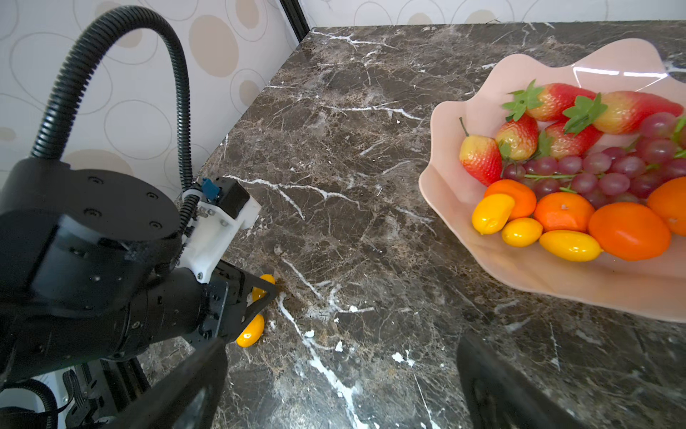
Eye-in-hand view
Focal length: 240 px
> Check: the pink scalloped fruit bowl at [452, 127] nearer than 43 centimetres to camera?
Yes
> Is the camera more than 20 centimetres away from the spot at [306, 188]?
Yes
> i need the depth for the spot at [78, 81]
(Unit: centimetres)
Approx. 10.0 centimetres
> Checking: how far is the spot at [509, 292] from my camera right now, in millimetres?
Approx. 231 millimetres
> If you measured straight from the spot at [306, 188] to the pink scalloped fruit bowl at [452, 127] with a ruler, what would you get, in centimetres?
Approx. 21.8 centimetres
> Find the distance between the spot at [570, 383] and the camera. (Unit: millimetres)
Approx. 191 millimetres
